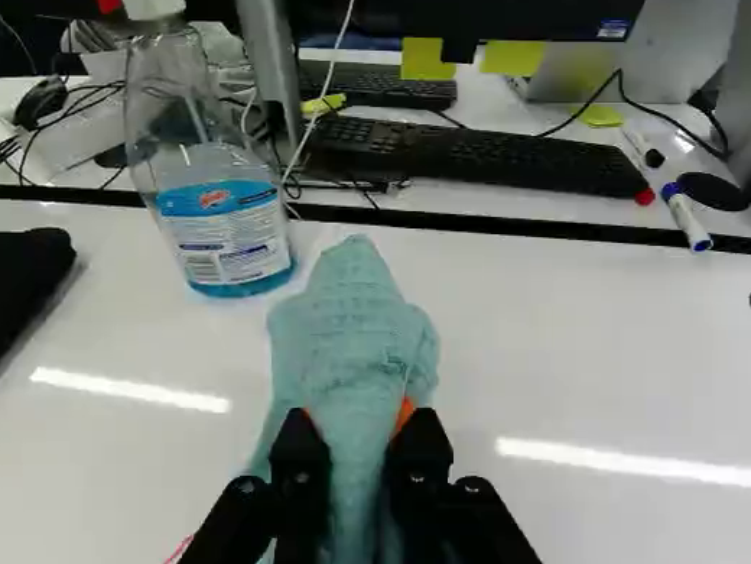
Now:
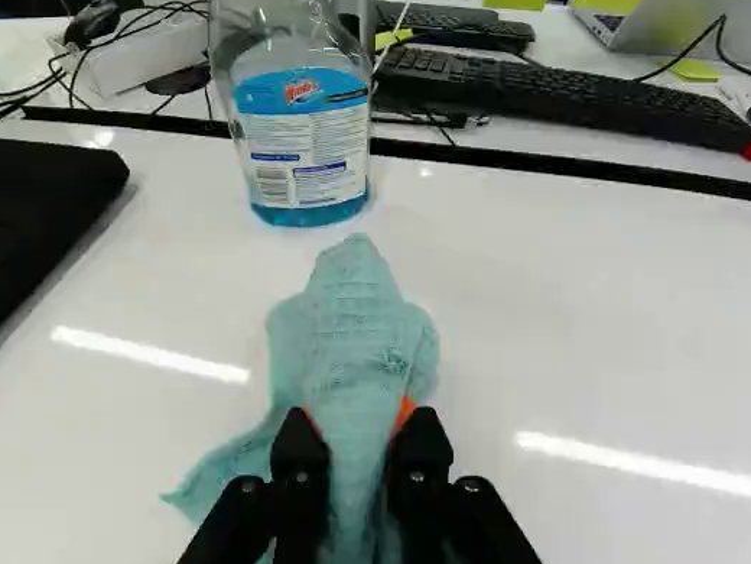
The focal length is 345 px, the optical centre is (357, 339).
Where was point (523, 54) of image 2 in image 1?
[445, 112]
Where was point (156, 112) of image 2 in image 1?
[105, 186]
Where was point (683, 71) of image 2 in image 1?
[591, 118]
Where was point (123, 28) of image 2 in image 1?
[71, 106]
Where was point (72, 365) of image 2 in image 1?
[20, 449]
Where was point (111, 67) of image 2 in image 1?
[60, 145]
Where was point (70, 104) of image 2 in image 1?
[19, 182]
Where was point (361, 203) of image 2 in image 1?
[288, 273]
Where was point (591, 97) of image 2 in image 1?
[498, 159]
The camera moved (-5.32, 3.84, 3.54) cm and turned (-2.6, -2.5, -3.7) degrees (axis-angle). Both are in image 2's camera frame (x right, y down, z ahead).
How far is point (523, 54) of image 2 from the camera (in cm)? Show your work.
In image 1: (445, 112)
Lens distortion: small
Without the rotation = (445, 112) rotated by (2.6, 2.5, 3.7) degrees = (480, 93)
Disparity in x = 480 − 523 = -43 px
Pixels from centre = 480 − 357 = 123 px
Depth = (focal length × move right − pixels from centre × move ahead) ÷ disparity = (345 × (-5.32) − 123 × 3.54) ÷ (-43) = (-1835.4 − 435.42) ÷ (-43) = -2270.82 ÷ (-43) = 52.8 cm
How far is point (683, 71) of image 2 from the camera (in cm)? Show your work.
In image 1: (591, 118)
Lens distortion: too large to triangulate
Depth ≈ 49.4 cm
